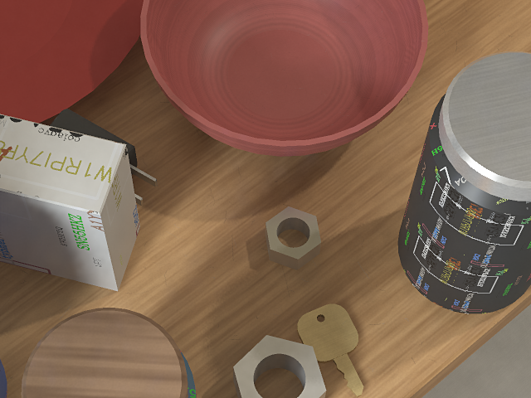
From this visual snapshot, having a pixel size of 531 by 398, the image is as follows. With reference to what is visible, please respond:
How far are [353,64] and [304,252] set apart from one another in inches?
4.75

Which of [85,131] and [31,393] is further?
[85,131]

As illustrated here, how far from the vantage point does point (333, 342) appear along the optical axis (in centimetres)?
56.9

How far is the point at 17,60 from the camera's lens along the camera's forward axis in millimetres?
639

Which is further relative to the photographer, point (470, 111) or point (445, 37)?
point (445, 37)

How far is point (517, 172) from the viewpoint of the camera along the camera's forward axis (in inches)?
18.26

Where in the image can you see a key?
(332, 340)

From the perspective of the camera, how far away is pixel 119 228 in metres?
0.551

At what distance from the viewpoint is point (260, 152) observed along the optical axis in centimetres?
57.6

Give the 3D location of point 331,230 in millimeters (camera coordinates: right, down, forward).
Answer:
(34, 16, 600)

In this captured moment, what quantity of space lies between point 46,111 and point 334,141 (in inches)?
6.06

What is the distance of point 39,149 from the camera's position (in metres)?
0.519

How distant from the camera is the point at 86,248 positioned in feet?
1.781

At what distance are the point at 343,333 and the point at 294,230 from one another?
62mm

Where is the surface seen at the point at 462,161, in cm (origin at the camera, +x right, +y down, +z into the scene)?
(7.9, -1.5, 47.0)

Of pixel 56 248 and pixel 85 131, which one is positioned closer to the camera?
pixel 56 248

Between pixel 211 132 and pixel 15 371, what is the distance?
0.489ft

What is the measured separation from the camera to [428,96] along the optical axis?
25.14 inches

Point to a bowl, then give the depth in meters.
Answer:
(284, 67), 0.640 meters
